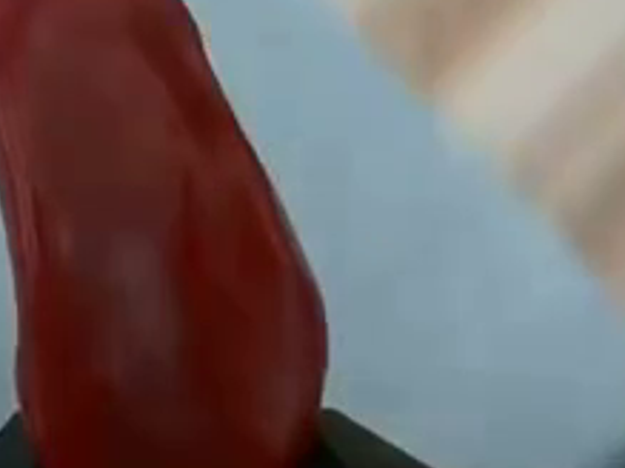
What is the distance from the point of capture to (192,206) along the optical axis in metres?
0.090

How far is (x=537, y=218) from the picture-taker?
33.4cm

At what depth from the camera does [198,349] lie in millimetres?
89

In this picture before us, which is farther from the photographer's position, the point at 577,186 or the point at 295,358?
the point at 577,186

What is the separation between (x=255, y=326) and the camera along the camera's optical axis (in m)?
0.091

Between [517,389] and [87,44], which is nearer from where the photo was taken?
[87,44]

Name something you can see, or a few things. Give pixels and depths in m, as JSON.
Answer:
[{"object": "red pepper", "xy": [132, 289], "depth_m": 0.088}]

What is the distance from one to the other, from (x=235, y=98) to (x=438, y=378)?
0.383 ft

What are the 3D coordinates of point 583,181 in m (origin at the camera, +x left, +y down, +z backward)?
(-0.086, -0.017, -0.339)

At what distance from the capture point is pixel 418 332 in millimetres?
321

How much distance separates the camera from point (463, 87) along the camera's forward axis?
1.043 ft

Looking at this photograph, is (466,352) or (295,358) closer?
(295,358)

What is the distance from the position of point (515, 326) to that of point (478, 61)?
0.292 feet

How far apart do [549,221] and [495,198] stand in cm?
2.2

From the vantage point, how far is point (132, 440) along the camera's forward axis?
0.088 m

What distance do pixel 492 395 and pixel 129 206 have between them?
0.865 feet

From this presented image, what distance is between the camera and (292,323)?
9.2 centimetres

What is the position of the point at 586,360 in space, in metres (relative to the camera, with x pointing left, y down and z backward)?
(-0.091, 0.045, -0.347)
